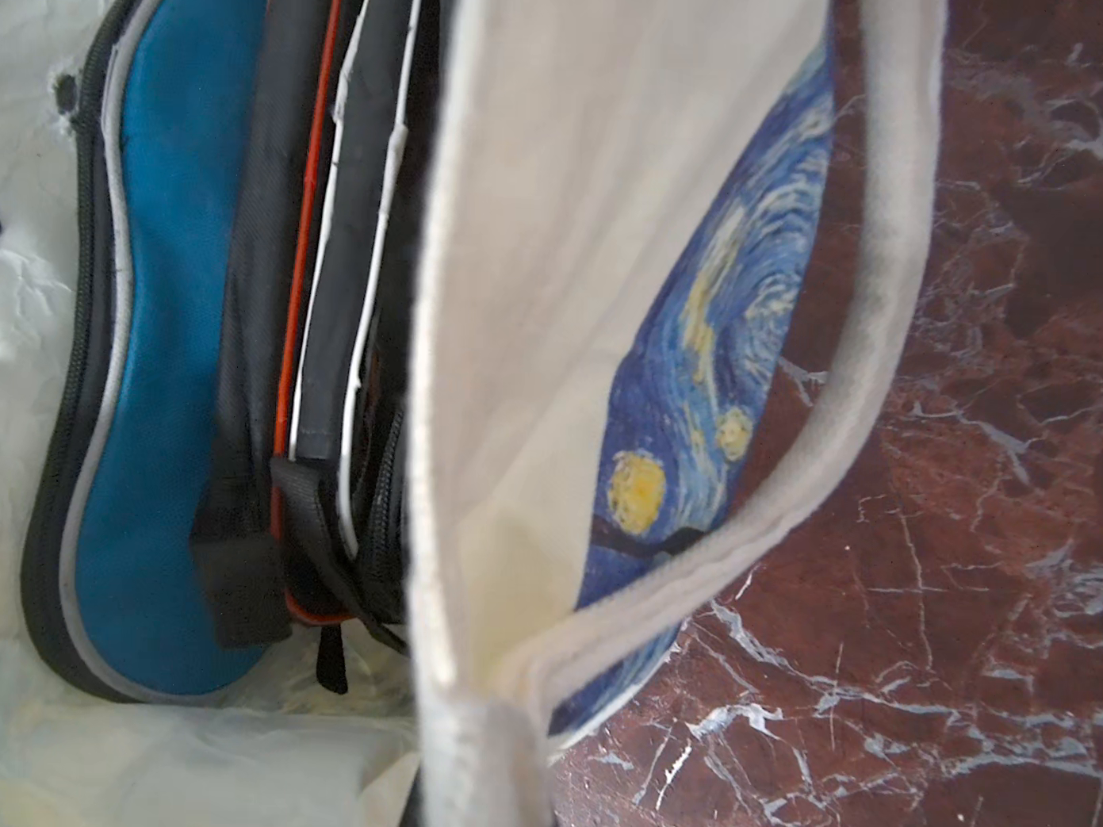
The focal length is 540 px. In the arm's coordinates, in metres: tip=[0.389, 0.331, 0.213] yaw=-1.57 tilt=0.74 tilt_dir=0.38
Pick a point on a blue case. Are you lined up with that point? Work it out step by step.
Blue case: at (166, 380)
Where the gripper would land if lowered straight down: (599, 634)
Gap right in the image ≈ -0.106 m
Gap up in the image ≈ 0.082 m
Image right, in the arm's axes = (cos(yaw), sin(yaw)) = (cos(-1.57), sin(-1.57)) = (0.001, -1.000)
Image up, in the arm's axes = (-sin(yaw), cos(yaw)) = (1.000, 0.001)
Move = gap right × image right + gap up × image up = -0.106 × (0.001, -1.000) + 0.082 × (1.000, 0.001) = (0.082, 0.106) m
New position = tip + move = (0.389, 0.331) + (0.082, 0.106) = (0.471, 0.437) m
Length of the move = √(0.082² + 0.106²) = 0.134 m
Lined up (within 0.02 m)? 0.134 ≥ 0.02, so no
